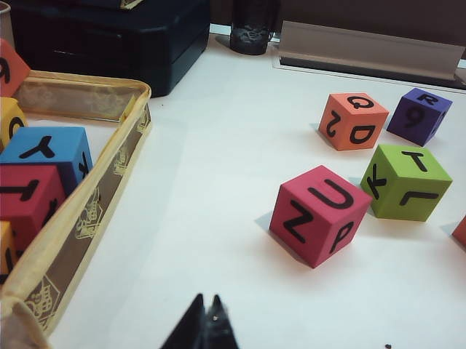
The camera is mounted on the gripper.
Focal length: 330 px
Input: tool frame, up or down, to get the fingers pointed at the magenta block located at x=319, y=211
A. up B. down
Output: B
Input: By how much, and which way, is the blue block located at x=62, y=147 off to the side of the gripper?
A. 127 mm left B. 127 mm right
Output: A
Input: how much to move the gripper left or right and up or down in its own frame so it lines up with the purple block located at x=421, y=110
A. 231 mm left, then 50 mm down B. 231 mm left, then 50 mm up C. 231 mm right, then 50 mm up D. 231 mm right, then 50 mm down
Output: D
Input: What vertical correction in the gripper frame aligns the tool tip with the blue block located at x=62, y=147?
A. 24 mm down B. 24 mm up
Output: A
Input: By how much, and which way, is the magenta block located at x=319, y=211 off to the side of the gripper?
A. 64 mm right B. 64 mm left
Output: A
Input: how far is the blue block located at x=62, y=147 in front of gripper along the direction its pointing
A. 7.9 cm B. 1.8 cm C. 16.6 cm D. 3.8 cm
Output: C
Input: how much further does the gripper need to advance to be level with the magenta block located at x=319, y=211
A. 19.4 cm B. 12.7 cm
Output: B
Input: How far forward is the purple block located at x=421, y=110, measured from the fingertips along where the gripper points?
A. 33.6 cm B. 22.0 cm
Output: A
